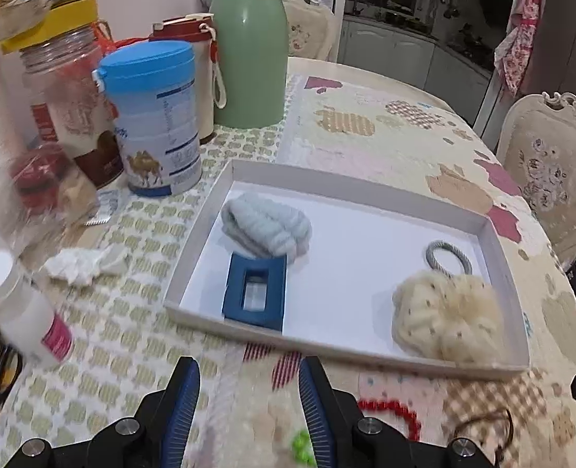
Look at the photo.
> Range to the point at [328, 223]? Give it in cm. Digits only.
35.7
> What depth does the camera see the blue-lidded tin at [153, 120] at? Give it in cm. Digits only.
29.6
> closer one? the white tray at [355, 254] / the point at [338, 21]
white tray at [355, 254]
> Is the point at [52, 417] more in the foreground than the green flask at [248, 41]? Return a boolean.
true
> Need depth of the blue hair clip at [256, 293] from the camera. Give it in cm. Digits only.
28.1
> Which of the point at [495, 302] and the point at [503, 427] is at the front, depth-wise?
point at [503, 427]
